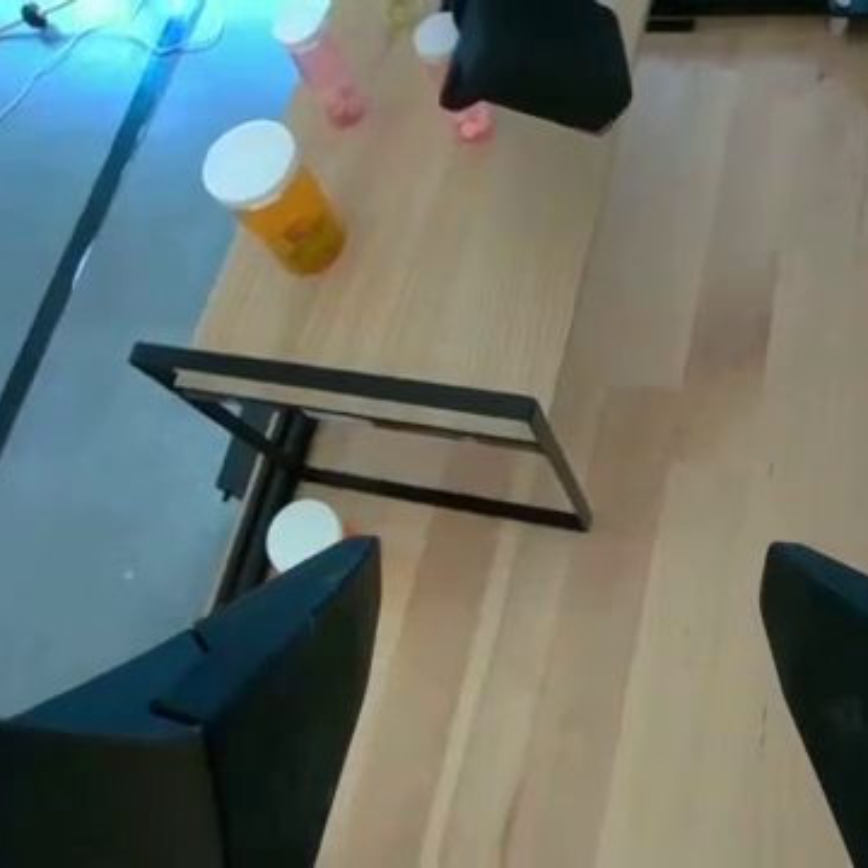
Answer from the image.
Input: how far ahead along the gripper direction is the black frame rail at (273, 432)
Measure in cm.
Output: About 39.7 cm.
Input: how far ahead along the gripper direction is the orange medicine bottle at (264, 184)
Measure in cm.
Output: About 27.7 cm.
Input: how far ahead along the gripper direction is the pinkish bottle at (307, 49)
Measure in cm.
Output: About 33.9 cm.
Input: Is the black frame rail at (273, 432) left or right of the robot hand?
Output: Left.
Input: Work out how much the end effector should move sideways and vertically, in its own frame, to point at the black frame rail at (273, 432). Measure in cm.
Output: Left: 16.5 cm and down: 11.7 cm.
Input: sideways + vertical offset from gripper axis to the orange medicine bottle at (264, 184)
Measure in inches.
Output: Left: 4.7 in and up: 1.8 in.
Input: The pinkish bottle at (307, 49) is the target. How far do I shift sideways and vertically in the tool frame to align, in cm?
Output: Left: 11.0 cm and up: 10.8 cm.
